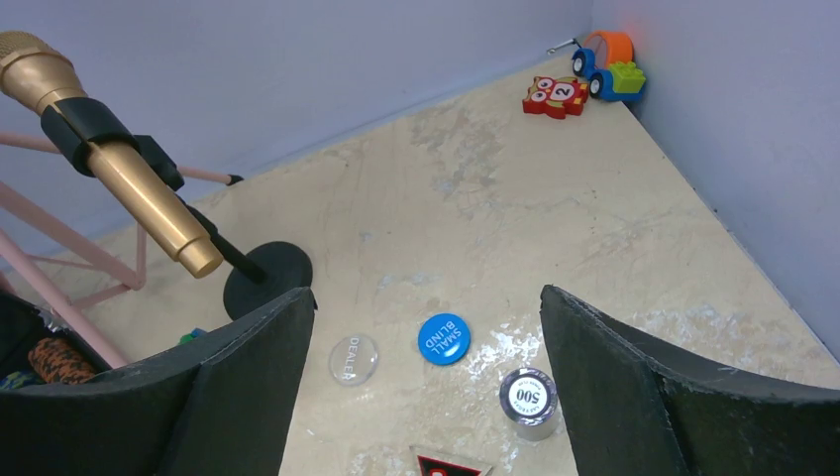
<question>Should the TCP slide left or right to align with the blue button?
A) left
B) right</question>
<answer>B)</answer>
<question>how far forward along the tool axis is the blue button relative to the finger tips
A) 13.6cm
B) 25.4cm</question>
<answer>A)</answer>
